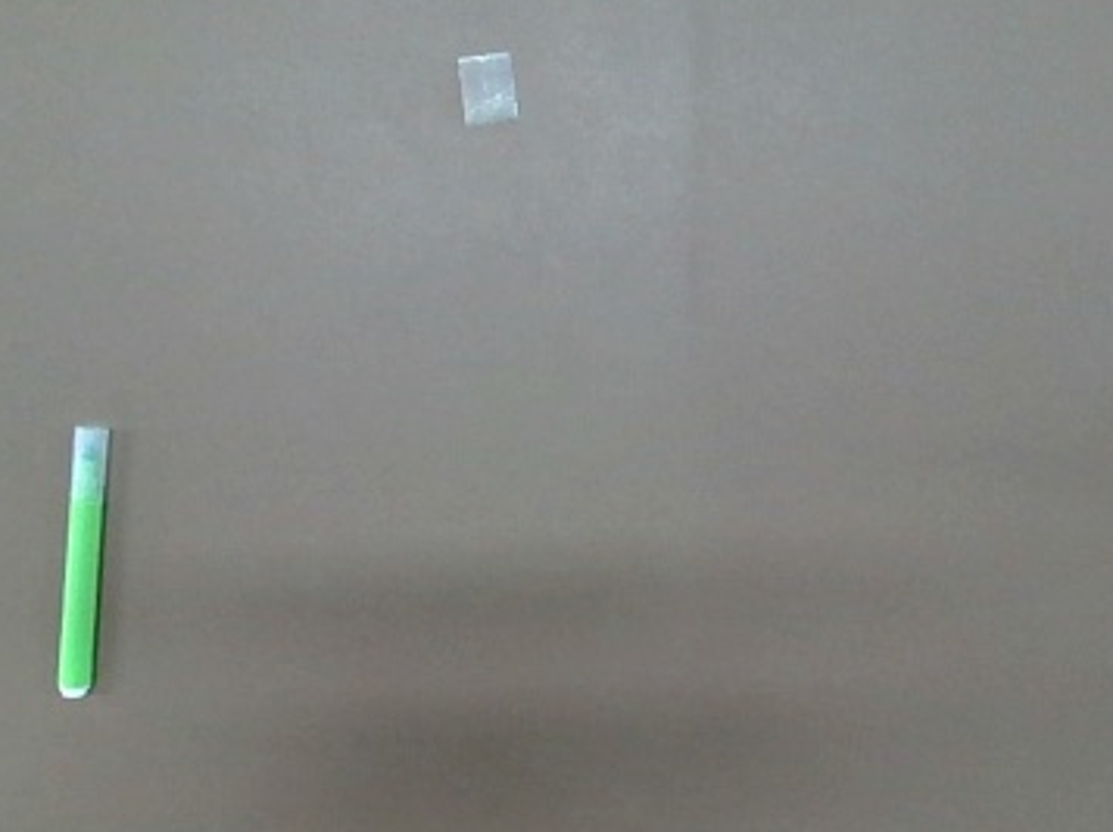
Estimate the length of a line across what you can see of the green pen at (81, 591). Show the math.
True size ≈ 13.3 cm
Edges: (75, 697), (92, 426)
Size in the image = sqrt((92 - 75)^2 + (697 - 426)^2) = 272 px
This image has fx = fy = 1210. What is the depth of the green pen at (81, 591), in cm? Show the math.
Depth = focal length * true size / size in the image = 1210 * 13.3 / 272 = 59.2 cm
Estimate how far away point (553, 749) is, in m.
0.588
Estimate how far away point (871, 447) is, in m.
0.564
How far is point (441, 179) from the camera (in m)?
0.554
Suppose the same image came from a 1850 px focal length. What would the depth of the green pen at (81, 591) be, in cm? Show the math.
Depth = focal length * true size / size in the image = 1850 * 13.3 / 272 = 90.5 cm
